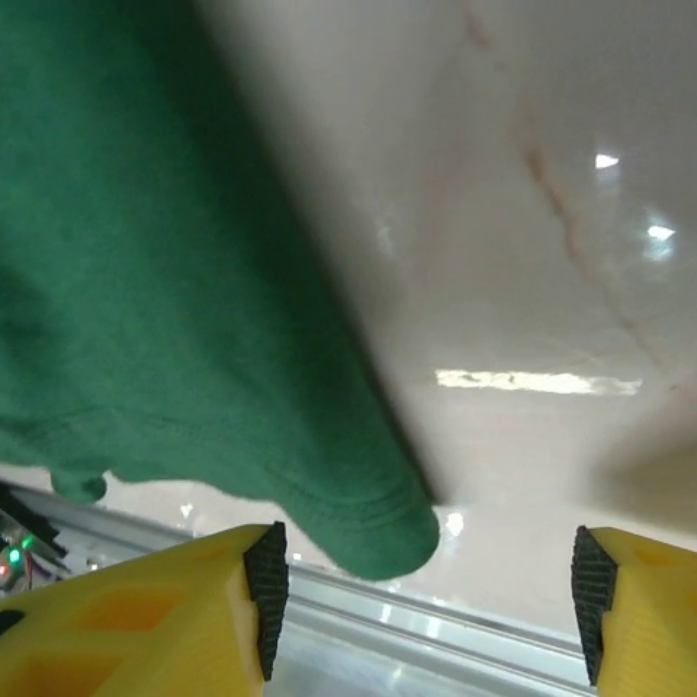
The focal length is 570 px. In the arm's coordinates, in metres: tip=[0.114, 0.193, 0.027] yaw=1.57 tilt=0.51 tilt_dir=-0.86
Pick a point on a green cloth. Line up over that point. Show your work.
Green cloth: at (84, 137)
Spot straight below the gripper: (467, 469)
Offset right in the picture ≈ -0.045 m
Offset up in the picture ≈ 0.061 m
Picture right, in the arm's axes = (cos(yaw), sin(yaw)) = (cos(1.57), sin(1.57)) = (0.001, 1.000)
Picture up, in the arm's axes = (-sin(yaw), cos(yaw)) = (-1.000, 0.001)
Move = offset right × picture right + offset up × picture up = -0.045 × (0.001, 1.000) + 0.061 × (-1.000, 0.001) = (-0.061, -0.045) m
Target = tip + move = (0.114, 0.193) + (-0.061, -0.045) = (0.053, 0.148) m
Distance to move = √((-0.061)² + (-0.045)²) = 0.076 m
Already lined up (within 0.02 m)? 0.076 ≥ 0.02, so no
